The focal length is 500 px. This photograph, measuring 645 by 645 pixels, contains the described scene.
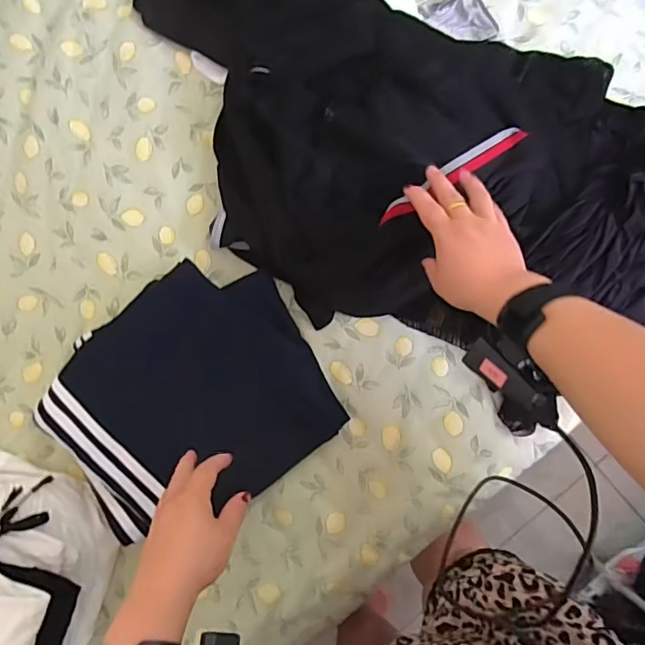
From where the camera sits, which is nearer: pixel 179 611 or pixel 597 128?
pixel 179 611

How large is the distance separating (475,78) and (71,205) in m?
0.501

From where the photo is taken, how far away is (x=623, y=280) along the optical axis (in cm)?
53.2

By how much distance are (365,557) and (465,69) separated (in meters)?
0.559

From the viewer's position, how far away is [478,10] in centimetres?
60.3

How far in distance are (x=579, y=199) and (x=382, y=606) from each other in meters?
0.877

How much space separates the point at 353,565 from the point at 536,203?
1.502ft

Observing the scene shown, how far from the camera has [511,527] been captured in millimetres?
1103

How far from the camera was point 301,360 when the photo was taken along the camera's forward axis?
0.574 metres

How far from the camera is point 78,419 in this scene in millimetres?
556

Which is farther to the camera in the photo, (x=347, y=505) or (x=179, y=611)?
(x=347, y=505)

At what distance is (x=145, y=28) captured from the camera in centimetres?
62.3

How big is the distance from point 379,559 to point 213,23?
0.665 meters

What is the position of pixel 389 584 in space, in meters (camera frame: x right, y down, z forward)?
(0.140, 0.548, 1.051)

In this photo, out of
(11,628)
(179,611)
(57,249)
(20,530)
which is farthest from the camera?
(57,249)

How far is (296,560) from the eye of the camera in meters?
0.585

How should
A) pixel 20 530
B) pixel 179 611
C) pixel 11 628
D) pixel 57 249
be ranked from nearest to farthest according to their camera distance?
pixel 179 611 → pixel 11 628 → pixel 20 530 → pixel 57 249

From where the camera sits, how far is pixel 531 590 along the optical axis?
1.720ft

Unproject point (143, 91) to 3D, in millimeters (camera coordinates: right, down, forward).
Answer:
(-223, -287, 625)

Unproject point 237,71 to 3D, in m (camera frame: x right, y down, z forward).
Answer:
(-0.096, -0.284, 0.569)

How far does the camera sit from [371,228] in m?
0.537

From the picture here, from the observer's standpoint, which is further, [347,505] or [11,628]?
[347,505]

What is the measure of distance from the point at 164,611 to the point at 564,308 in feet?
1.214
